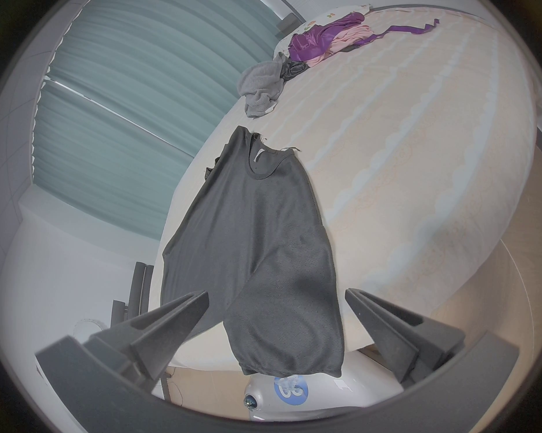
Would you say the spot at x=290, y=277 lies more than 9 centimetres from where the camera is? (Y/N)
Y

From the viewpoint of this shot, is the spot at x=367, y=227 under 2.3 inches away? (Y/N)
N

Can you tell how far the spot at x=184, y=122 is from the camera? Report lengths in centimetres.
124.0

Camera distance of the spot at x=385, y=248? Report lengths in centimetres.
10.1

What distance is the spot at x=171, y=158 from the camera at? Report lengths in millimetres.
1443

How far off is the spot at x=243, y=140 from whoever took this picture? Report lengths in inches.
14.5

